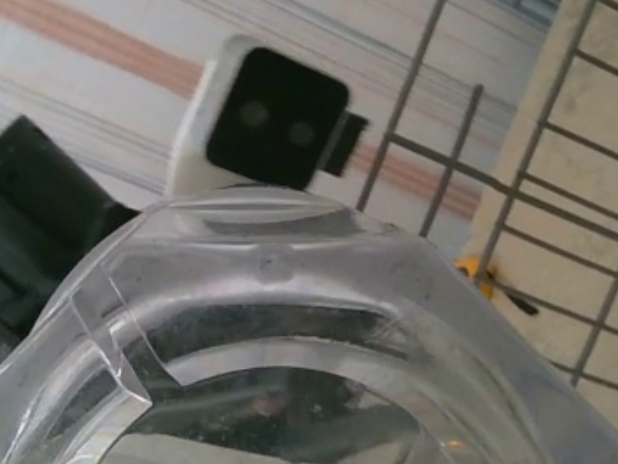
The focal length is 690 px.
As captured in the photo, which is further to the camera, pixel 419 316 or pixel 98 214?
pixel 98 214

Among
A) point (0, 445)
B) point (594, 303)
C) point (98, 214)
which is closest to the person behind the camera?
point (0, 445)

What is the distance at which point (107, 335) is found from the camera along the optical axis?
77 mm

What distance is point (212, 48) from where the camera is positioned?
2.326 ft

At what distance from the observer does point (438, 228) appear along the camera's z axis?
2.610ft

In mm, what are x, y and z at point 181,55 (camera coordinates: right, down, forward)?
(-131, -181, 701)

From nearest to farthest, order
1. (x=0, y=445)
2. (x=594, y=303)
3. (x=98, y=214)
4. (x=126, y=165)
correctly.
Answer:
(x=0, y=445) < (x=98, y=214) < (x=594, y=303) < (x=126, y=165)

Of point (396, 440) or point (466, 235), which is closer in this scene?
point (396, 440)

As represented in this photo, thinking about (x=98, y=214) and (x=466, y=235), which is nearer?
(x=98, y=214)

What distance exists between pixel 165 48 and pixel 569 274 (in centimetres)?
43.7

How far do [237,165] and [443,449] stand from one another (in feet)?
0.49

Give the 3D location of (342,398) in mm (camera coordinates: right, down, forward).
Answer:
(4, 21, 85)

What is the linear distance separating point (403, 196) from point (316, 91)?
22.29 inches

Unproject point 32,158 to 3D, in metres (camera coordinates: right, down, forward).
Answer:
(-0.114, -0.030, 0.278)

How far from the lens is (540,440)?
0.08 metres

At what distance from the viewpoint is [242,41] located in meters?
0.21

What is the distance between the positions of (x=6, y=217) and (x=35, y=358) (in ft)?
0.71

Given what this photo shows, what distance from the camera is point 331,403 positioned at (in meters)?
0.09

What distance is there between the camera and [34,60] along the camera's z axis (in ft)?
2.18

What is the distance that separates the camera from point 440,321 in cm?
7.8

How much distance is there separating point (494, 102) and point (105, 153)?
0.43m

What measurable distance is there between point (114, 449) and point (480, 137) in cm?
75.4

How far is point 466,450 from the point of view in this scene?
8.3 cm
